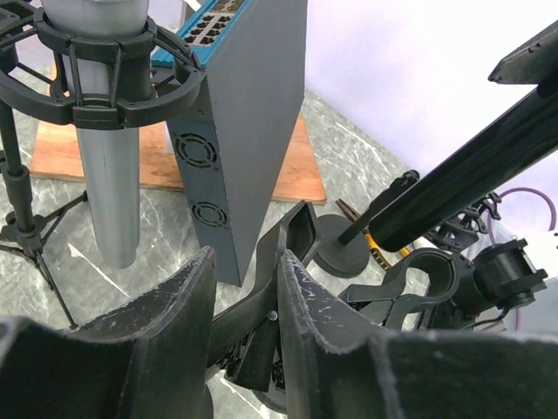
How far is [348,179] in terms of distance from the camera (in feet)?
2.355

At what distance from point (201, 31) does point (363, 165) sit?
523mm

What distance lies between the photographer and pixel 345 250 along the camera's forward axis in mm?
593

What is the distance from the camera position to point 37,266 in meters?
0.393

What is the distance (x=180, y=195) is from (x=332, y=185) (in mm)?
282

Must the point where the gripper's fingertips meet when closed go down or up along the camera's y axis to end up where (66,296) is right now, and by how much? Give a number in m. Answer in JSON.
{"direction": "down", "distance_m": 0.078}

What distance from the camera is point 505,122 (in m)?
0.227

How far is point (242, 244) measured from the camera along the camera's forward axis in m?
0.435

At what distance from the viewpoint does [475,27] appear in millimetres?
660

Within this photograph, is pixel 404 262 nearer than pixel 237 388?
Yes

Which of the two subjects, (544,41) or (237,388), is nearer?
(544,41)

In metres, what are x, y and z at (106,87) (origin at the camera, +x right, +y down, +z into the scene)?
(-0.075, -0.053, 0.161)

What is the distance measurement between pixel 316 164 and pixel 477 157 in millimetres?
449

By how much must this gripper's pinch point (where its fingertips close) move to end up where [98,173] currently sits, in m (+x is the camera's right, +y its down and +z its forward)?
(-0.091, -0.039, 0.062)

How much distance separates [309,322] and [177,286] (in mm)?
40

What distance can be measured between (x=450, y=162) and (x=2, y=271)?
448 mm

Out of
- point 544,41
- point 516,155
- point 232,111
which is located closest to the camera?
point 544,41

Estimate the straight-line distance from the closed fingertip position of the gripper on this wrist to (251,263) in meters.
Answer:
0.380

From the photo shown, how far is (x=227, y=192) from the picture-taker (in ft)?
1.135

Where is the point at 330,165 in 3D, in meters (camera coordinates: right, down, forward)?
(0.097, -0.083, 0.719)

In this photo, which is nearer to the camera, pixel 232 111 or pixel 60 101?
pixel 60 101

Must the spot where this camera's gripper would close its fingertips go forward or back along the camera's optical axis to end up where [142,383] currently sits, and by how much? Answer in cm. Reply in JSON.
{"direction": "back", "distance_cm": 9.6}

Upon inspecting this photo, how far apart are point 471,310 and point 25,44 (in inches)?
31.02

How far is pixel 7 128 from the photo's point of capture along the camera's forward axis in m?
0.257

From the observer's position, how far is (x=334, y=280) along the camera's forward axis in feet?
1.864

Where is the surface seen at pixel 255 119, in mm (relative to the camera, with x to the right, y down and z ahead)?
(-26, -95, 398)

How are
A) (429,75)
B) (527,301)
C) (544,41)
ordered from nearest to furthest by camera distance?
(544,41) → (527,301) → (429,75)
